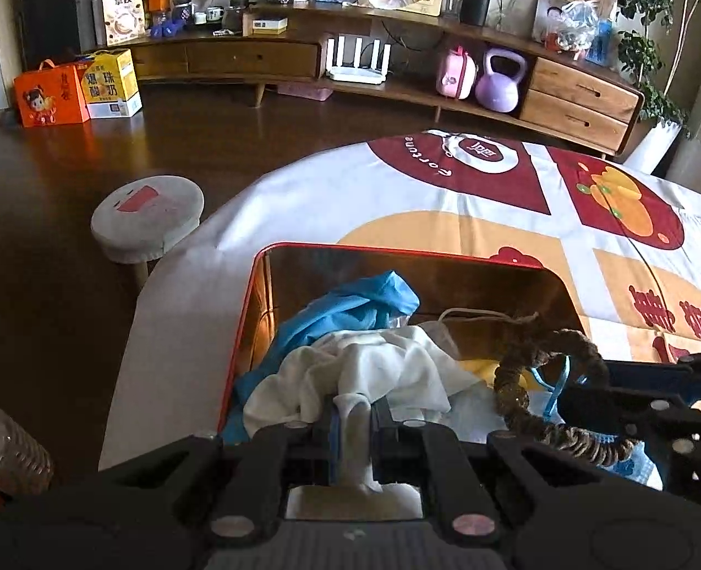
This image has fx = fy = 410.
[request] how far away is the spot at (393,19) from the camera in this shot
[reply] 136.0 cm
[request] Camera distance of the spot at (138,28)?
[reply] 146.0 cm
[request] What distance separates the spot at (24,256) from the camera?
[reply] 98.6 cm
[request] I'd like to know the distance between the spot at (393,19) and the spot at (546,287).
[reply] 153.3 cm
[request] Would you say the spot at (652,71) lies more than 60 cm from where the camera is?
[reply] Yes
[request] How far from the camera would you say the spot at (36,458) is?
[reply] 51.9 cm
